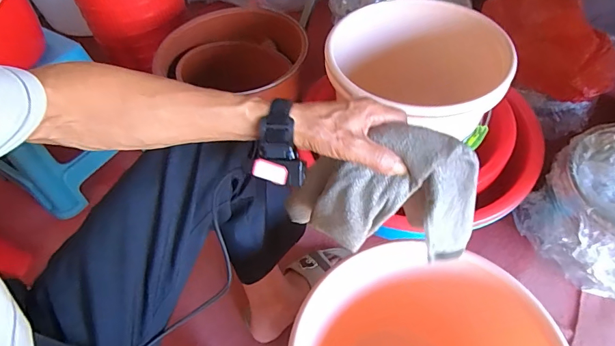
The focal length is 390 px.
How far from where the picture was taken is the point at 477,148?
78.6 centimetres

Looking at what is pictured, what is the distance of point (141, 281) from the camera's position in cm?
47.3

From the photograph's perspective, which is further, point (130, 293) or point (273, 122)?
point (130, 293)

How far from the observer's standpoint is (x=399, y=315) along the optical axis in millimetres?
849

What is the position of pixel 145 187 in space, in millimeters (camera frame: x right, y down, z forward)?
(-198, 17, 482)

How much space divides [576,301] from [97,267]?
2.794 feet

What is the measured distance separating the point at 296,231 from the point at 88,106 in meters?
0.419

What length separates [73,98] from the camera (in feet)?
1.188

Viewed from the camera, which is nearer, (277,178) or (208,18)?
(277,178)

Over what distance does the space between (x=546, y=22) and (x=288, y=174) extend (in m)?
0.934

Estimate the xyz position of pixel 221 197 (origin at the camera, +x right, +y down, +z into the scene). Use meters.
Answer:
(-0.113, 0.032, 0.513)

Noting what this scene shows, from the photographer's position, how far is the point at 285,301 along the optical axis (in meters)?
0.726

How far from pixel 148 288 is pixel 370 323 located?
54.8 centimetres

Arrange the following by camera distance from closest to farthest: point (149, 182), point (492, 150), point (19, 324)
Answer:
point (19, 324) → point (149, 182) → point (492, 150)

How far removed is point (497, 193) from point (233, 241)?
1.740 ft

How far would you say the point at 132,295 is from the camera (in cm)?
46.7

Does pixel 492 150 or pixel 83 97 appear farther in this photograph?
pixel 492 150

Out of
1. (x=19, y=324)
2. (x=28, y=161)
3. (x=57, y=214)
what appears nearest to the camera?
(x=19, y=324)

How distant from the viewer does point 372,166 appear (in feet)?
1.375

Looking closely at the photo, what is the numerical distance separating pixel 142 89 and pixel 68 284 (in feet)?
0.791

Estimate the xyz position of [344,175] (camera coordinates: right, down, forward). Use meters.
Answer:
(0.042, 0.003, 0.442)

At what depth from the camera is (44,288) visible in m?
0.436

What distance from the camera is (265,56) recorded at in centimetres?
104.2
